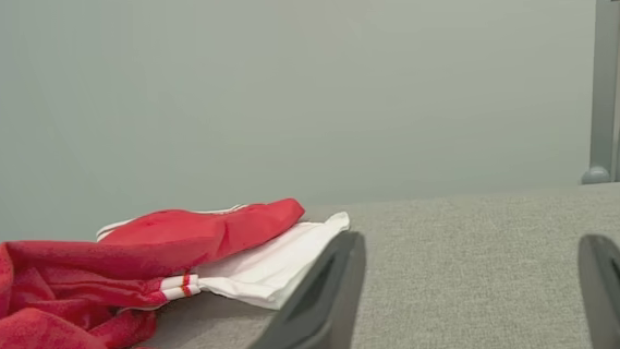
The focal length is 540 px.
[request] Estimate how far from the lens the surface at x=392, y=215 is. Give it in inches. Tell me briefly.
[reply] Measured from the camera, the surface at x=392, y=215 is 16.8 in away.
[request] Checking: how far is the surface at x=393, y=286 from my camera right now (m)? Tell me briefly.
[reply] The estimated depth of the surface at x=393, y=286 from the camera is 0.331 m.
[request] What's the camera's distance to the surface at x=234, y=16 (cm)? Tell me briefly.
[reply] From the viewpoint of this photo, the surface at x=234, y=16 is 72.2 cm away.
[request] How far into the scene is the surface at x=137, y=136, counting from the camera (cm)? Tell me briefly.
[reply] The surface at x=137, y=136 is at a depth of 82.5 cm.
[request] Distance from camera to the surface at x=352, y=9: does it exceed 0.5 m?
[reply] yep
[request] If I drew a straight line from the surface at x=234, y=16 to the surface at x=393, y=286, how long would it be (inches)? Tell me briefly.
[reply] Between the surface at x=234, y=16 and the surface at x=393, y=286, the distance is 19.3 in.
